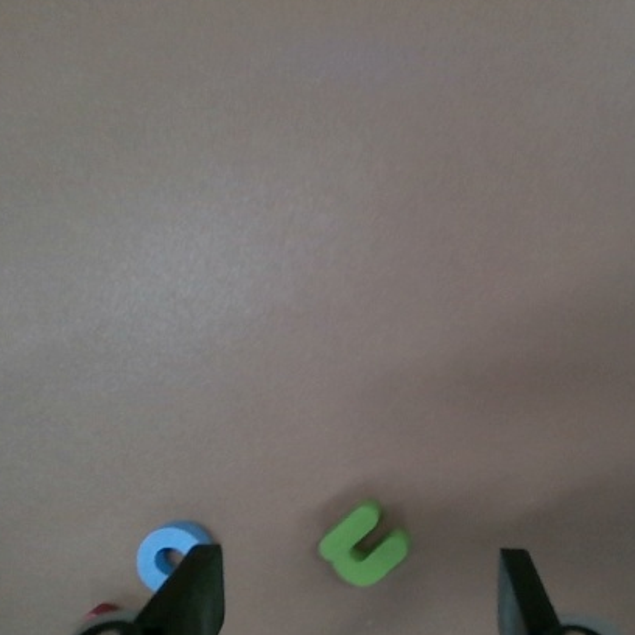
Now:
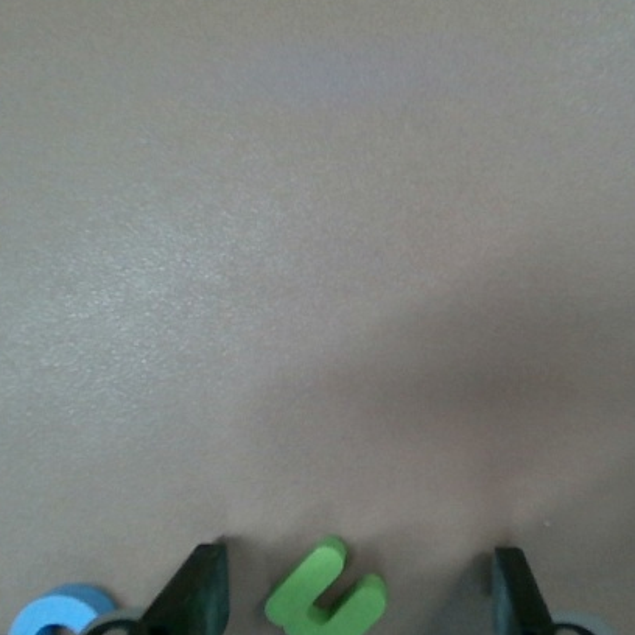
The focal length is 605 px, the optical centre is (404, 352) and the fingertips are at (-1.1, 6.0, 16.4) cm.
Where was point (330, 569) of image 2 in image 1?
[367, 523]
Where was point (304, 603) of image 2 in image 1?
[347, 546]
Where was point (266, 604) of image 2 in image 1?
[320, 544]
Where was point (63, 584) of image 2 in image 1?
[174, 520]
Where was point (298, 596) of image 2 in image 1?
[342, 541]
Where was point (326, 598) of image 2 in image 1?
[363, 543]
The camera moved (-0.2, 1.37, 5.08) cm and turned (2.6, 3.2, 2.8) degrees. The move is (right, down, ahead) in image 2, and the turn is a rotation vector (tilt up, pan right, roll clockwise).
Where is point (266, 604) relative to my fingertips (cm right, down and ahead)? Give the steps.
In image 1: (320, 544)
Lens distortion: small
With the camera's turn undone = (320, 544) rotated by (-2.6, -3.2, -2.8) degrees = (294, 581)
Parallax in x = 294 - 266 = 28 px
Pixels from centre = 294 - 404 = -110 px
Depth = (focal length * move right - pixels from centre * move ahead) / parallax = (605 * (-0.2) - (-110) * 5.08) / 28 = (-121 - (-558.8)) / 28 = 437.8 / 28 = 15.6 cm
Right of the camera = (x - centre x) * depth / focal length = (266 - 404) * 15.6 / 605 = -3.6 cm
Down from the camera = (y - centre y) * depth / focal length = (604 - 352) * 15.6 / 605 = 6.5 cm
From the fingertips = (right, down, depth) - fingertips = (-3.6, 6.5, 15.6) - (-1.1, 6.0, 16.4) = (-2.5, 0.5, -0.8) cm
Between the fingers? maybe
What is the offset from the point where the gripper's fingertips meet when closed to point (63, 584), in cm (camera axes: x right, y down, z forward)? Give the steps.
In image 1: (174, 520)
Lens distortion: small
With the camera's turn undone = (174, 520) rotated by (-2.6, -3.2, -2.8) degrees = (140, 567)
Parallax in x = 140 - 63 = 77 px
Pixels from centre = 140 - 404 = -264 px
Depth = (focal length * move right - pixels from centre * move ahead) / parallax = (605 * (-0.2) - (-264) * 5.08) / 77 = (-121 - (-1341.12)) / 77 = 1220.12 / 77 = 15.8 cm
Right of the camera = (x - centre x) * depth / focal length = (63 - 404) * 15.8 / 605 = -8.9 cm
Down from the camera = (y - centre y) * depth / focal length = (584 - 352) * 15.8 / 605 = 6.1 cm
From the fingertips = (right, down, depth) - fingertips = (-8.9, 6.1, 15.8) - (-1.1, 6.0, 16.4) = (-7.8, 0.1, -0.6) cm
Between the fingers? no
